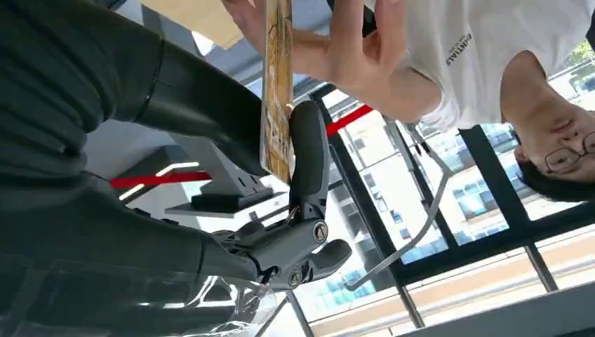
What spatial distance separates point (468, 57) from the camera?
0.693m

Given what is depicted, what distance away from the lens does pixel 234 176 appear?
1125mm

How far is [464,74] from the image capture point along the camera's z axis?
27.58 inches

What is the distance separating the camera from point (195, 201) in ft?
3.721

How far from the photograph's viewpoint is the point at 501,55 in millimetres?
673

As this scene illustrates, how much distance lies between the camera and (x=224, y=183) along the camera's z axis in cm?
112.5

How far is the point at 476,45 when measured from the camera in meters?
0.689

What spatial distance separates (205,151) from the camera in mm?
1136

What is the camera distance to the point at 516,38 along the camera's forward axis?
66.0 centimetres
